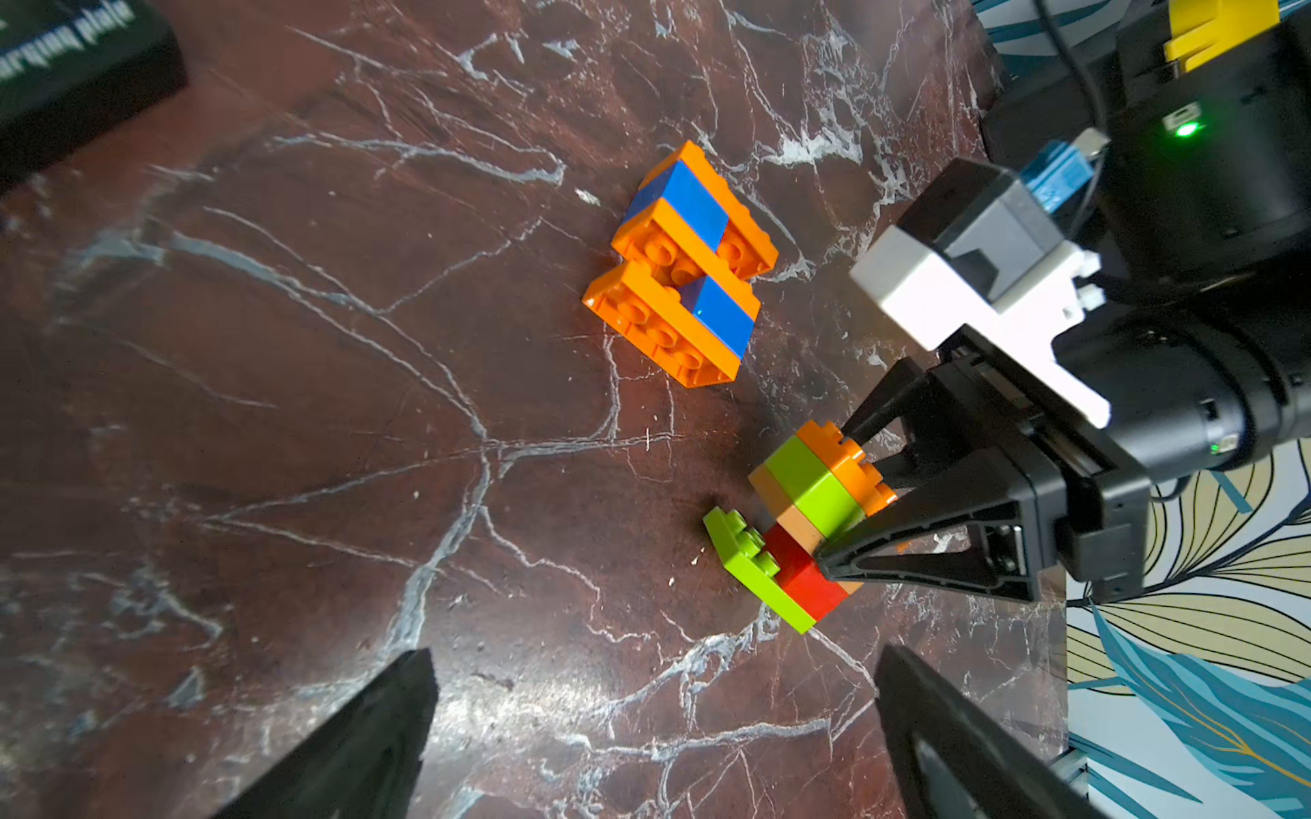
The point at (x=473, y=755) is 0.0 inches above the work surface.
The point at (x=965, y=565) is 3.4 inches above the work surface.
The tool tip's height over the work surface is 3.4 inches.
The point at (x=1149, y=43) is 4.8 inches above the work surface.
